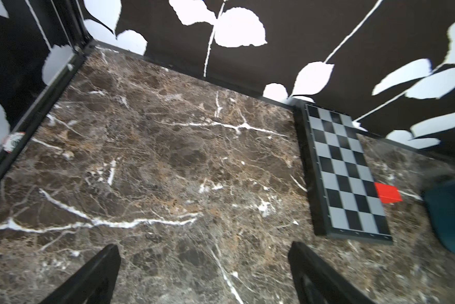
<question>Which direction and how far sideways to align the fingertips with the black-and-grey checkered board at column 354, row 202? Report lengths in millimetres.</question>
<answer>right by 286</answer>
